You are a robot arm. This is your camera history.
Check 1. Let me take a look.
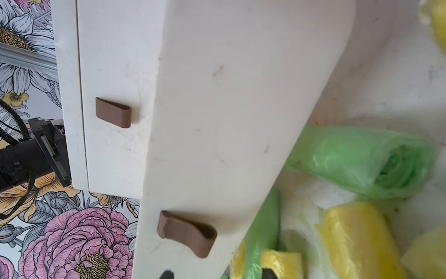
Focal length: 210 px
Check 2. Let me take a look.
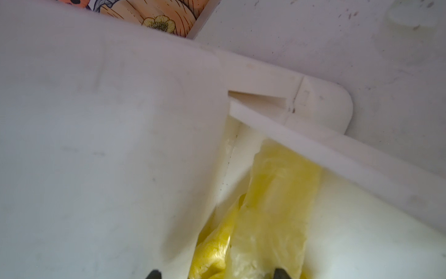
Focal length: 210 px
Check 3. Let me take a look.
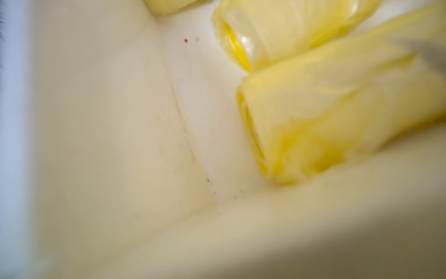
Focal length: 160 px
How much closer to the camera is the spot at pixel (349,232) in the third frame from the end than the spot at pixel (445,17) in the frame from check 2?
4.5 centimeters
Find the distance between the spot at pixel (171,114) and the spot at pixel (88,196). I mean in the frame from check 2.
3.8 centimeters
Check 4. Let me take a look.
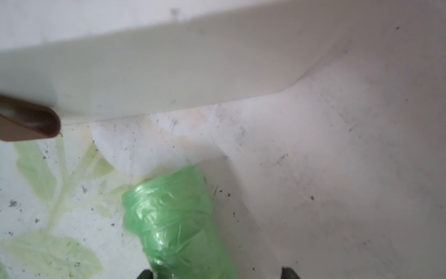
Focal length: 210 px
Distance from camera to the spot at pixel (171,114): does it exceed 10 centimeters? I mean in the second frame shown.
no
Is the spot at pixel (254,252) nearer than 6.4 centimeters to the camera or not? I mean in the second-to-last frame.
no
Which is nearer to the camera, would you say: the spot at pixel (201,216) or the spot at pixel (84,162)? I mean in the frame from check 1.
the spot at pixel (201,216)
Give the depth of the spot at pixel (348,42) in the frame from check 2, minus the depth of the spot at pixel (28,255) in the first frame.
-34.2 centimeters
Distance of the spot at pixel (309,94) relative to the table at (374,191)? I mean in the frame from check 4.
6.3 centimeters
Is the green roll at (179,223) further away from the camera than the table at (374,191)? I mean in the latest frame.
no
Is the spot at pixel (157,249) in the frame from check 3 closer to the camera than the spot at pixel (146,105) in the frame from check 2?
no
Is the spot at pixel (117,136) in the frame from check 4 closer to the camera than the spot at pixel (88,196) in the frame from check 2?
no
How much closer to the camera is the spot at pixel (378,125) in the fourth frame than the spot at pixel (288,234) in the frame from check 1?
8.5 centimeters
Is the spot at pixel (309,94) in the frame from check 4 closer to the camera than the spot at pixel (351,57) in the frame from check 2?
yes
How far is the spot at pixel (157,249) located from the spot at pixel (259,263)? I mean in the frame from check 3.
7.5 centimeters
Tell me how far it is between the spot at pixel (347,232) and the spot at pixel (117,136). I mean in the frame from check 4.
14.3 centimeters
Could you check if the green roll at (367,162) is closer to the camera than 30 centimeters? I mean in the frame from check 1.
yes
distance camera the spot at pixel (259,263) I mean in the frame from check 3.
9.4 centimeters
